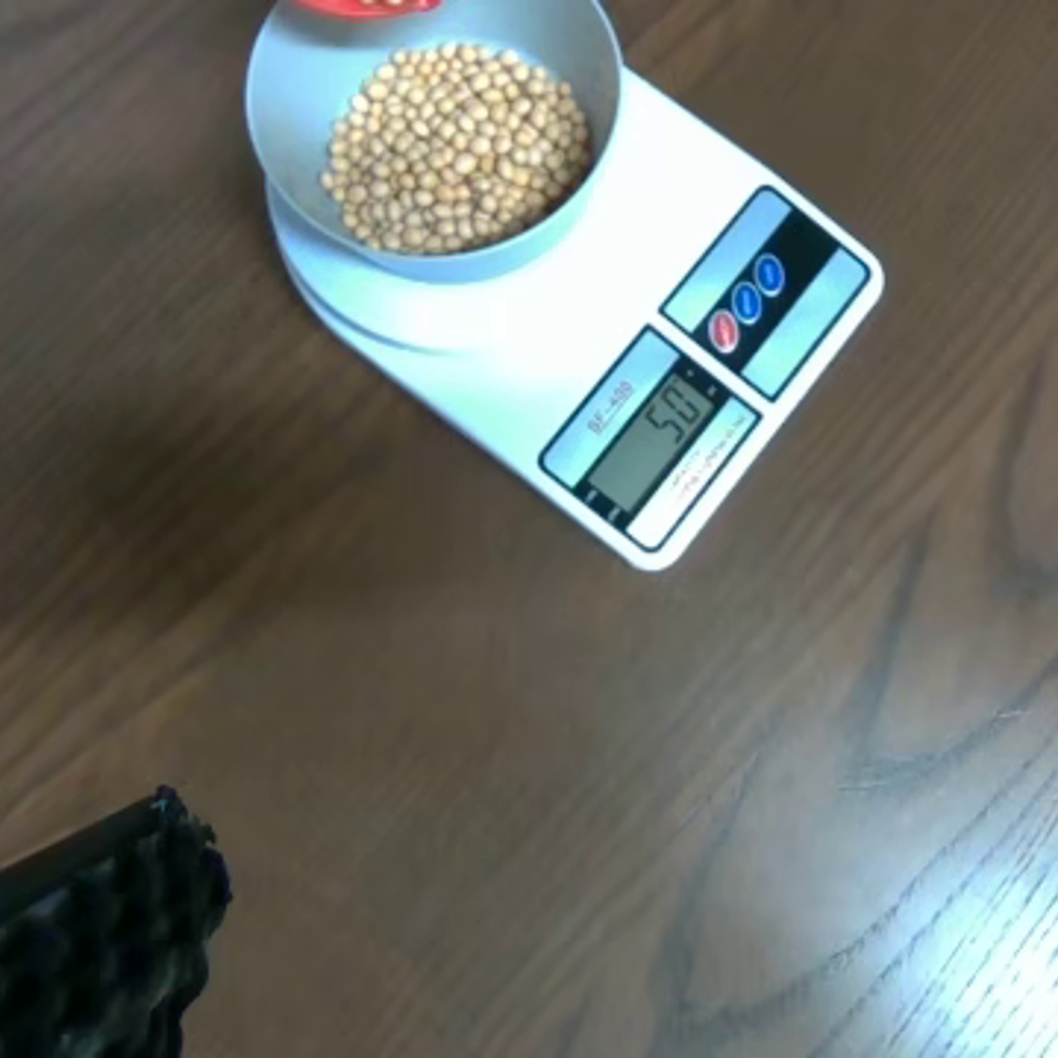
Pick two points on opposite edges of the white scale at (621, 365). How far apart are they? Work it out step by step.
True span ~ 15.2 cm
Edge pixels: (445, 416), (682, 109)
Apparent span = sqrt((682 - 445)**2 + (416 - 109)**2) = 388 px
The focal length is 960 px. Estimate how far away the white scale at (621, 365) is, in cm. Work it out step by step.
Distance = focal length * true span / apparent span = 960 * 15.2 / 388 = 37.6 cm
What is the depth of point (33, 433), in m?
0.36
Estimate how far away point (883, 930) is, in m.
0.34
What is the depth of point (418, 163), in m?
0.33
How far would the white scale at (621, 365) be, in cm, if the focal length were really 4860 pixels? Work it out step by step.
Distance = focal length * true span / apparent span = 4860 * 15.2 / 388 = 190.4 cm
